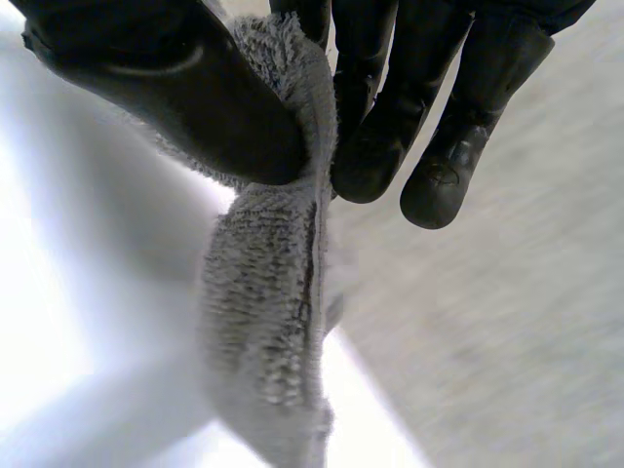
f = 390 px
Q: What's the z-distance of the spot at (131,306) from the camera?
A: Roughly 39.9 centimetres.
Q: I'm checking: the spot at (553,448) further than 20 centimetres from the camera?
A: Yes.
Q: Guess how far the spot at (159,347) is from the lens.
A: 39.5 centimetres, roughly.
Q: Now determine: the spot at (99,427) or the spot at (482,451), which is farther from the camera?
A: The spot at (482,451) is the more distant one.
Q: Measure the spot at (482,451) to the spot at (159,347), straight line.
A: I'd say 48.5 centimetres.
